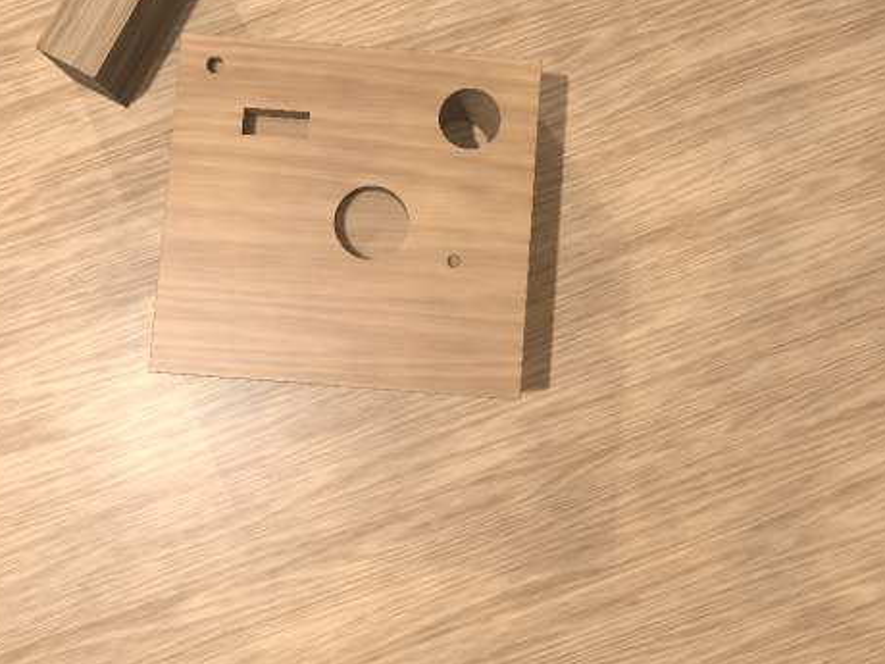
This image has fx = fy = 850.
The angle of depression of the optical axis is 86°.
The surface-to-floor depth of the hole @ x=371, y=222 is 12 millimetres.
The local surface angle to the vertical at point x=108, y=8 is 90°.
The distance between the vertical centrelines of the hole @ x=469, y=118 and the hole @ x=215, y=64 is 113 millimetres.
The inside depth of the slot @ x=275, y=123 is 12 millimetres.
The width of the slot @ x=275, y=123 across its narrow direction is 12 millimetres.
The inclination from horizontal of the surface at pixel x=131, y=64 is 90°.
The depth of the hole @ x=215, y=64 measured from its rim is 8 millimetres.
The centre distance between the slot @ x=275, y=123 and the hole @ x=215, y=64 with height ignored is 37 millimetres.
